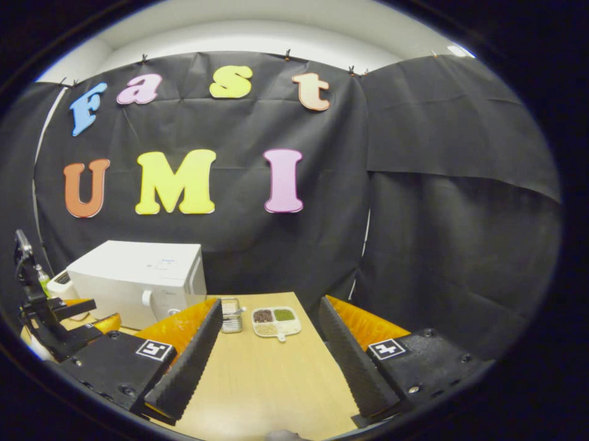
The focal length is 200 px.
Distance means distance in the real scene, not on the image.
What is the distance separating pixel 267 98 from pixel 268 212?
0.58 metres

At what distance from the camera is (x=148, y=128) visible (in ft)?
1.84

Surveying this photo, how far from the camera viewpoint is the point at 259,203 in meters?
0.78

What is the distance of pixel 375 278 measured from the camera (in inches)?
34.95

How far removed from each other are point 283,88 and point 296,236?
77.6cm

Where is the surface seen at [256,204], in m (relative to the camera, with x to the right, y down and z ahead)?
(-0.152, -0.073, 0.783)

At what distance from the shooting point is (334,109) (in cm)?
76.7

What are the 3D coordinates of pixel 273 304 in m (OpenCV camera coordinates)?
(-0.074, 0.377, 0.710)

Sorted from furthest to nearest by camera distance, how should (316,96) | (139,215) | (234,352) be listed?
1. (316,96)
2. (139,215)
3. (234,352)

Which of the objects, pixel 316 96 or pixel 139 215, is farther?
pixel 316 96

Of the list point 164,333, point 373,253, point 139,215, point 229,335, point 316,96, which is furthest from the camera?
point 373,253

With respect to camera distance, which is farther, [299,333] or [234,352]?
[299,333]

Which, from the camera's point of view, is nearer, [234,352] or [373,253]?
[234,352]

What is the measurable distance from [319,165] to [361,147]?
0.25 m

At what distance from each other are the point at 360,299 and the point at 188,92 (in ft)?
4.74

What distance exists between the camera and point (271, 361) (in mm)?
404

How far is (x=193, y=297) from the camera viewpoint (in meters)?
0.47

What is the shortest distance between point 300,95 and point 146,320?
1.12 m

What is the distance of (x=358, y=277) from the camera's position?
1.00 metres

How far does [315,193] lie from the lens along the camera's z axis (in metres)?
0.85

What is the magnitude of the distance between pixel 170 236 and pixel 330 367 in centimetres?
80.1

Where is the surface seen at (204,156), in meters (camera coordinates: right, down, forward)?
(-0.351, -0.298, 0.689)

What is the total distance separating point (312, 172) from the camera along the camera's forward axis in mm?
814
